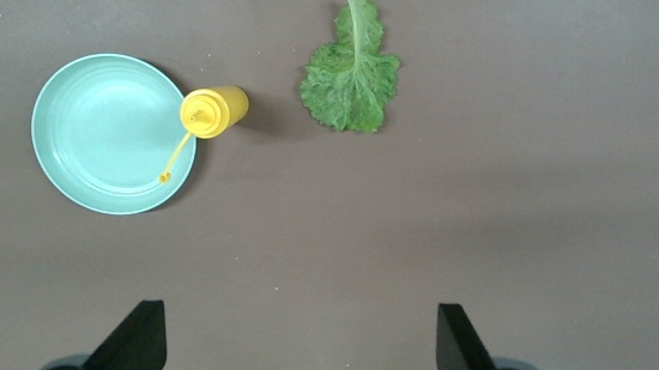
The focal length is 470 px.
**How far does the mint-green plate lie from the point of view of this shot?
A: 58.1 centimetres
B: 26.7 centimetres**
A

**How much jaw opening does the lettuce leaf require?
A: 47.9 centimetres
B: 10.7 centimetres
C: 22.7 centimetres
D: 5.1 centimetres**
B

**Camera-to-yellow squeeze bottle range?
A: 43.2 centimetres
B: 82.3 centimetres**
A

